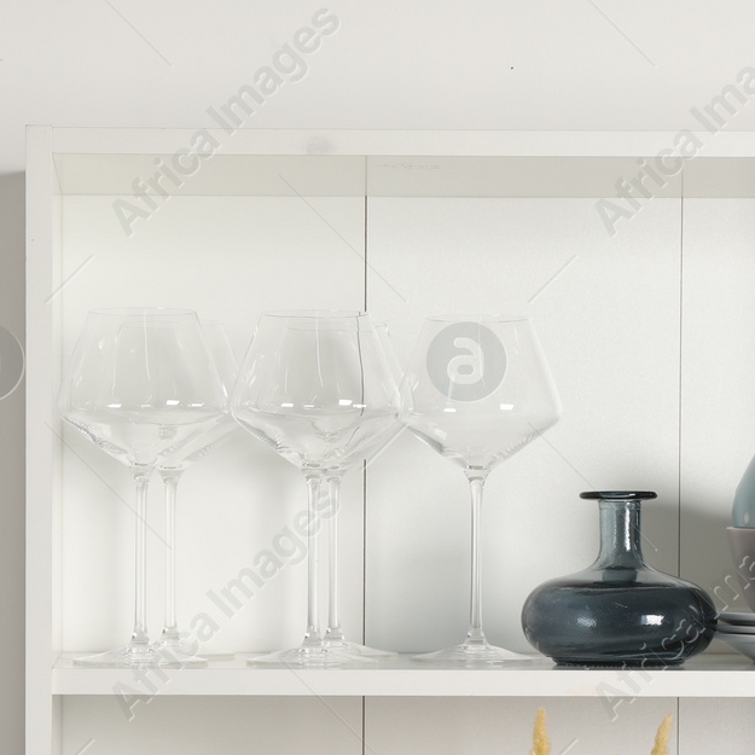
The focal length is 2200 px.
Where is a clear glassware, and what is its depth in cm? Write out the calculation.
Position in the image: (144, 420)
Endpoints: (135, 665), (144, 308)
Size in pixels = √((144 − 135)² + (665 − 308)²) = 357 px
Real size ≈ 22.3 cm
Depth = focal length × real size / size in pixels = 2200 × 22.3 / 357 = 137.4 cm
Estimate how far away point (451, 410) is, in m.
1.40
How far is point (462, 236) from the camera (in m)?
1.49
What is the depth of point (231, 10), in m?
1.48
